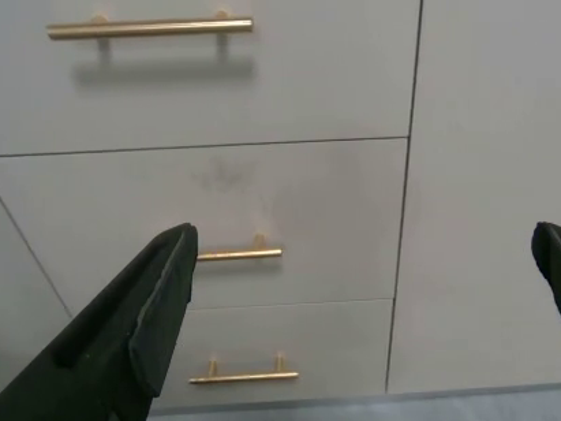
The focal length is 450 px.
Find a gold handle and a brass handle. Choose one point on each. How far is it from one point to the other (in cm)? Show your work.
Gold handle: at (280, 375), depth ≈ 59.3 cm
Brass handle: at (96, 29), depth ≈ 30.6 cm
Offset in the image plane ≈ 33.5 cm
Depth offset = 59.3 - 30.6 = 28.7 cm
Straight-line distance = sqrt(offset in the image plane^2 + depth offset^2) = sqrt(33.5^2 + 28.7^2) = 44.1 cm
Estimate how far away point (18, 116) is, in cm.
36.1
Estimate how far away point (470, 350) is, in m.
0.638
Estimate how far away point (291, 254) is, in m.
0.487
